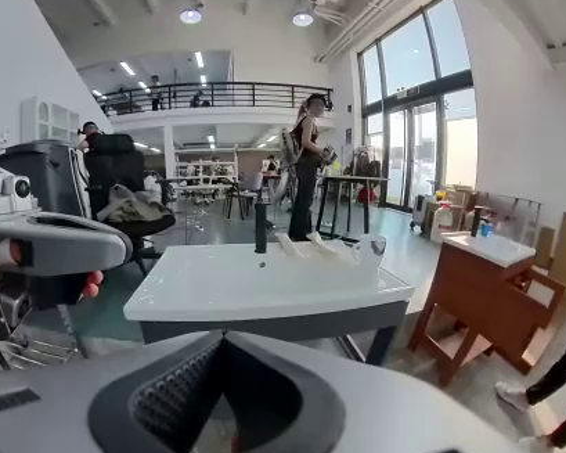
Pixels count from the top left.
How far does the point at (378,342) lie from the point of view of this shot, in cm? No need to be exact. 61 cm
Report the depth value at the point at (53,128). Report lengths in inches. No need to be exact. 58 in
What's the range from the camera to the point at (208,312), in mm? 395 mm
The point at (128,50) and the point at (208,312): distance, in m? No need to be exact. 7.88 m
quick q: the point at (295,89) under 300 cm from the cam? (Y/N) N
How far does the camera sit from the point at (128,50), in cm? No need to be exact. 405 cm
